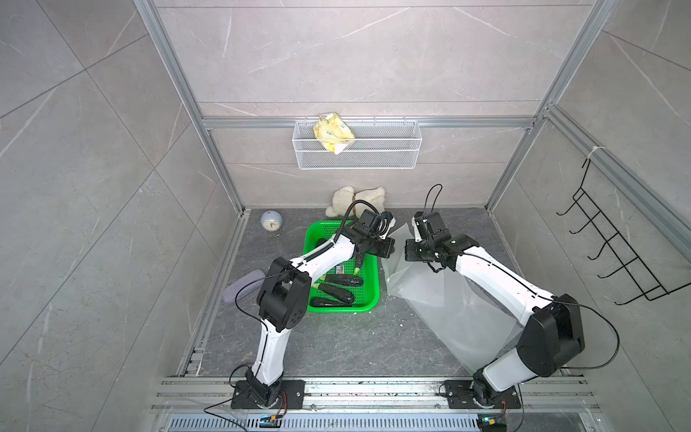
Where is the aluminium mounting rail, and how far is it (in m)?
(179, 396), 0.763 m
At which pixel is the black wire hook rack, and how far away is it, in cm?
(629, 261), 64.6 cm
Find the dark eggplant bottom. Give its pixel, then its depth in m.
(315, 302), 0.896 m
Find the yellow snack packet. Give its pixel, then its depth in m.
(330, 128), 0.880 m
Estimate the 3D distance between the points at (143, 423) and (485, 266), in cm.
97.1
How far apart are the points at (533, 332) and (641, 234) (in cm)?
46.7
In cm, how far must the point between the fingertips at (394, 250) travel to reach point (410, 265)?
9.8
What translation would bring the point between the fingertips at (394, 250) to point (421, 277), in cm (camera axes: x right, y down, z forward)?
11.0, 10.6, 5.5
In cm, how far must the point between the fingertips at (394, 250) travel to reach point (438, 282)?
21.6
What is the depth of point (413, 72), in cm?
82.2
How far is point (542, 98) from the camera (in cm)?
88.6
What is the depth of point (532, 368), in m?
0.472
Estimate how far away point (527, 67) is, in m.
0.821
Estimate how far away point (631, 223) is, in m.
0.652
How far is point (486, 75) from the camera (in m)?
0.837
